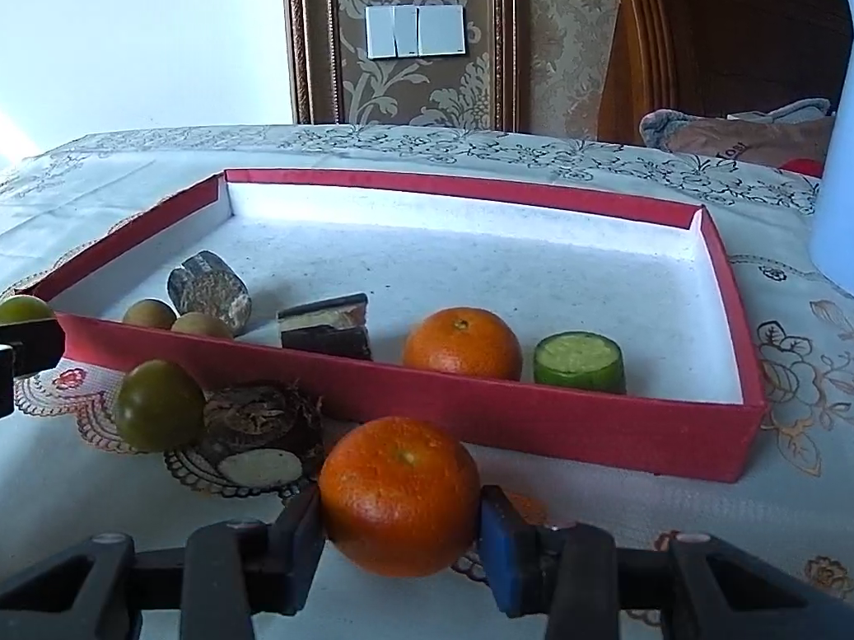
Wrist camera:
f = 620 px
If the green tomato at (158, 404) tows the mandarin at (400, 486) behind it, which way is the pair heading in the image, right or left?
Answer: left
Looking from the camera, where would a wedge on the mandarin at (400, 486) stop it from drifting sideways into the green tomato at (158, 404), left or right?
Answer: left
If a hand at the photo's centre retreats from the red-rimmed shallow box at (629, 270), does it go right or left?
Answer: left
